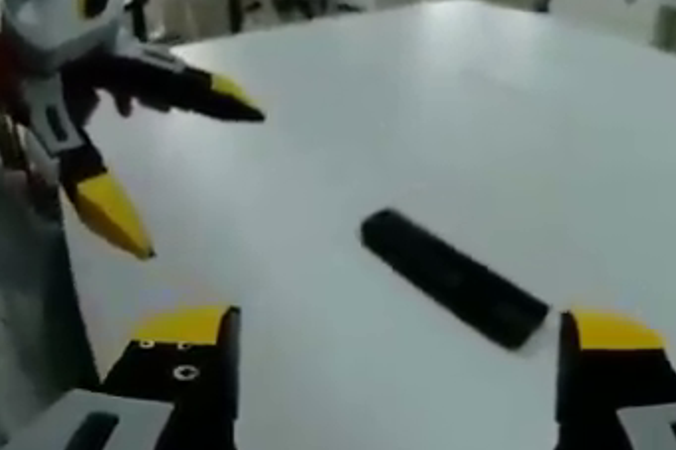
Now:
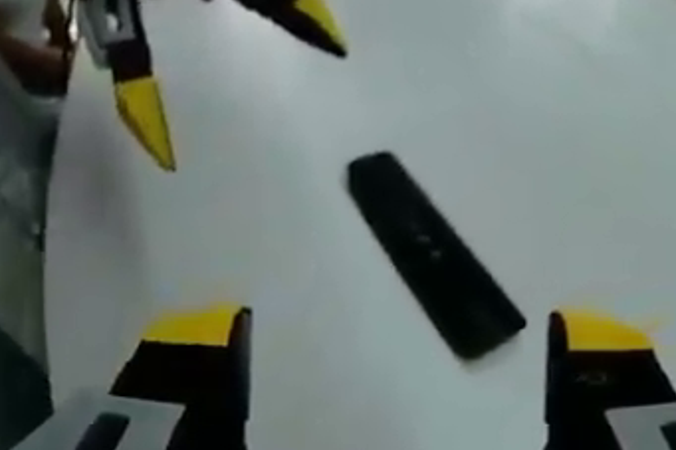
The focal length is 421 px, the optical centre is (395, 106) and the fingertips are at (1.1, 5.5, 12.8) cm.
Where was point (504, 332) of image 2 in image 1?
[532, 321]
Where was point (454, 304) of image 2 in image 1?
[483, 310]
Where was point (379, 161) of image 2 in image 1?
[385, 218]
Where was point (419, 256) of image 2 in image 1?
[442, 282]
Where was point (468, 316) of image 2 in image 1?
[497, 316]
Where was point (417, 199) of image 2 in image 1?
[427, 239]
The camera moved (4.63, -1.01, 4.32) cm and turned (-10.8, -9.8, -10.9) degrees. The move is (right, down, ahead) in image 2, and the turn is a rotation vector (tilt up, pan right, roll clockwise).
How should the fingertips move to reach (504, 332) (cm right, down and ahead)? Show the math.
Same point in image 1: (532, 321)
Lens distortion: too large to triangulate
Estimated depth ≈ 18.8 cm
Right of the camera ≈ 5.6 cm
Down from the camera ≈ 11.6 cm
Offset = (right, down, depth) − fingertips = (5.6, 11.6, 18.8) − (1.1, 5.5, 12.8) = (4.5, 6.1, 6.0) cm
Between the fingers? no
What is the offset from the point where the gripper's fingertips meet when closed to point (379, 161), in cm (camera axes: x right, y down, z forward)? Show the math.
Same point in image 1: (385, 218)
Lens distortion: small
With the camera's turn undone = (385, 218) rotated by (10.8, 9.8, 10.9) degrees = (443, 140)
Disparity in x = 443 − 379 = 64 px
Pixels from centre = 443 − 395 = 48 px
Depth = (focal length × move right − pixels from centre × move ahead) / disparity = (421 × 4.63 − 48 × 4.32) / 64 = (1949.23 − 207.36) / 64 = 1741.87 / 64 = 27.2 cm
Right of the camera = (x − centre x) × depth / focal length = (379 − 395) × 27.2 / 421 = -1.0 cm
Down from the camera = (y − centre y) × depth / focal length = (161 − 106) × 27.2 / 421 = 3.6 cm
Offset = (right, down, depth) − fingertips = (-1.0, 3.6, 27.2) − (1.1, 5.5, 12.8) = (-2.1, -1.9, 14.4) cm
Between the fingers? no
